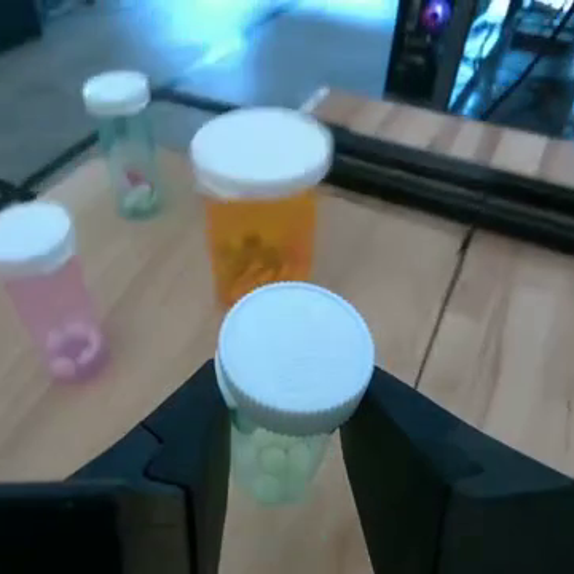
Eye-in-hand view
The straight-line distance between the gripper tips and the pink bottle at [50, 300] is 3.2 in.
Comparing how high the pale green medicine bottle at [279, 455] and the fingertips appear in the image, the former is lower.
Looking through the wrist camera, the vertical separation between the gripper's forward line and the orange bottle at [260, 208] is 0.9 in up.
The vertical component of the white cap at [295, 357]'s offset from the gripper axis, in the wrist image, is 0.6 in up.
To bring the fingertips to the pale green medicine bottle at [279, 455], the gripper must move 0.0 in left, 0.3 in down and 0.6 in back.
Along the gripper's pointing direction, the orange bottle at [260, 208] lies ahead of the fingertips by 2.7 in.
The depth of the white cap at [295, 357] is 3.4 in.
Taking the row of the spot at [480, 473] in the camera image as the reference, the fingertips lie above it.
